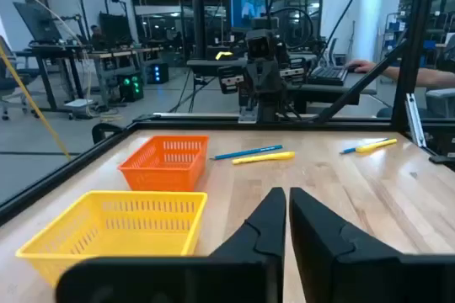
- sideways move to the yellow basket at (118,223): Left: 20.0 cm
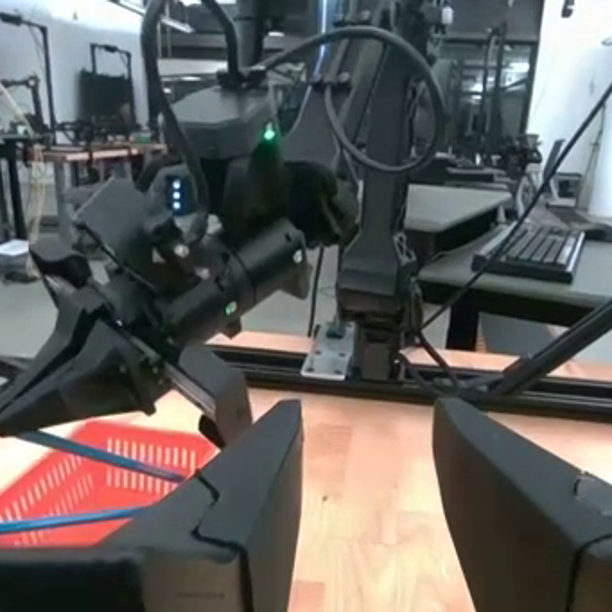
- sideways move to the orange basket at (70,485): Left: 20.1 cm
